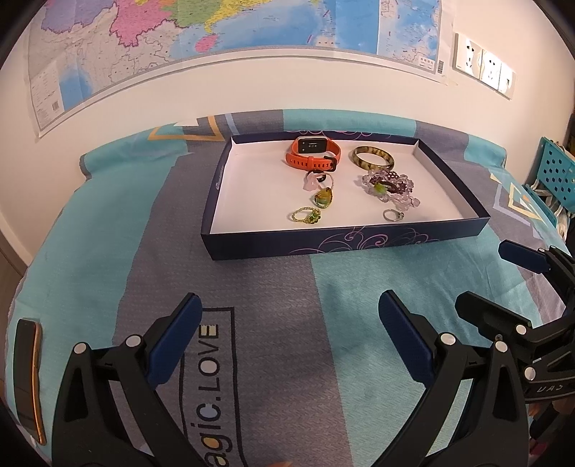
Report the depth value at point (258, 66). [mm] Roughly is fine.
Answer: 273 mm.
How much distance separates the camera from point (336, 169) (mm)? Roughly is fine.
Answer: 266 mm.
How much farther than point (284, 287) is point (164, 243) from the camera (mm)? Roughly is fine.
Answer: 26 mm.
How long would a straight line from point (229, 295) to point (317, 285) be (mm)? Roughly is fine.
Answer: 67 mm.
How far do you reckon point (336, 169) is from point (284, 287) (mm)? Roughly is fine.
Answer: 171 mm.
Could you check which is nearer to the camera, point (317, 285) or point (345, 222)?
Answer: Point (317, 285).
Compute the depth of point (229, 295) in camera coordinates. [mm] Roughly is fine.
Answer: 156 mm.
